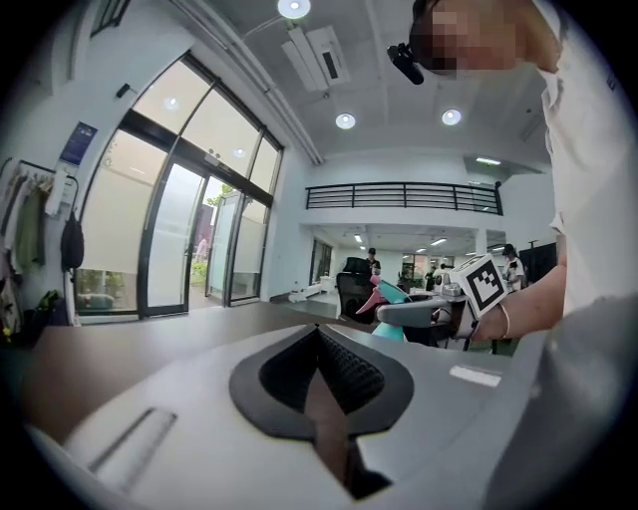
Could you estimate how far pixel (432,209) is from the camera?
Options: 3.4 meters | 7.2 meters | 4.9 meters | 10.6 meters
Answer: 3.4 meters
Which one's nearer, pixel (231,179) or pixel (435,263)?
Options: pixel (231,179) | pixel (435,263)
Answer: pixel (231,179)
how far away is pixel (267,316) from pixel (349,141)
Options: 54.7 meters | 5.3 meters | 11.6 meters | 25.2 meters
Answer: 5.3 meters
